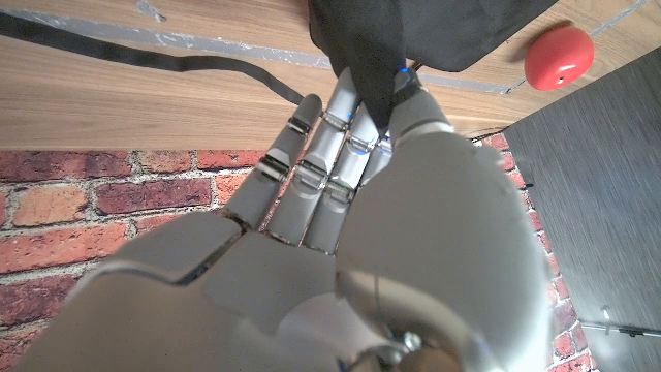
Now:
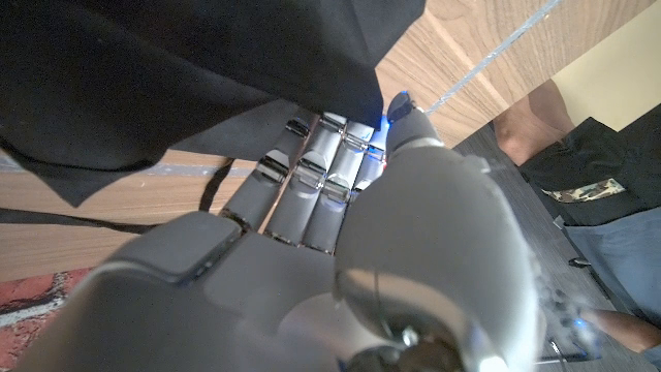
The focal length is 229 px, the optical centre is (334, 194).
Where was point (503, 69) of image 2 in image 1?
out of view
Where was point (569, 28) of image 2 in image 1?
out of view
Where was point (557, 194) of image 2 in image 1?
out of view
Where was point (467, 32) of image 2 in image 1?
out of view
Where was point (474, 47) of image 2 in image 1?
out of view
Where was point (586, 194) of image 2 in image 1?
out of view
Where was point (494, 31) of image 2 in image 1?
out of view
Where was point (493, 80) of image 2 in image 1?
out of view
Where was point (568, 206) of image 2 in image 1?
out of view
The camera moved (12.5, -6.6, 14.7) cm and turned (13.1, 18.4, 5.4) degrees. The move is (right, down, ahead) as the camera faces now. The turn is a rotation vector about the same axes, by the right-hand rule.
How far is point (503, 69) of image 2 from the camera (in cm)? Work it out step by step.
Match in image 1: out of view, so can't triangulate
Depth ≈ 33.4 cm
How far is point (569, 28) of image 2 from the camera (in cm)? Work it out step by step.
Match in image 1: out of view, so can't triangulate
Depth ≈ 30.9 cm
